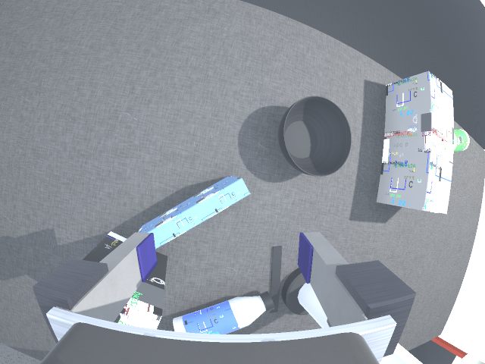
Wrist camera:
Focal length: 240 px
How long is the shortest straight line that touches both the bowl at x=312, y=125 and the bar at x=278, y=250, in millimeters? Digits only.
115
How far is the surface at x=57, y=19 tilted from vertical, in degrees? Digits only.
90
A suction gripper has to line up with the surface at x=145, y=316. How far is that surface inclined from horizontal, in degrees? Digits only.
0
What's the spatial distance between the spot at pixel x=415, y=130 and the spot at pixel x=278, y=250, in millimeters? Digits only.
301
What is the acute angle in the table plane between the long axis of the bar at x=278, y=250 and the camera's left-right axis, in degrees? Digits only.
90
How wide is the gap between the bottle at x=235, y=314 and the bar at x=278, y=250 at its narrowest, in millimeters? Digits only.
9
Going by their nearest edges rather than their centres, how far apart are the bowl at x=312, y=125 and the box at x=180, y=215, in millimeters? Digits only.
68
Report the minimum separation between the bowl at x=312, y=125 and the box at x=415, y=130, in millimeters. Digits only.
127
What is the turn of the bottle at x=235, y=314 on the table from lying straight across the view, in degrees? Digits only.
17
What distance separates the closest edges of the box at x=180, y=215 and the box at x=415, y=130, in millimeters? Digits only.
267
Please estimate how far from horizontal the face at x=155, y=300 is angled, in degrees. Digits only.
90
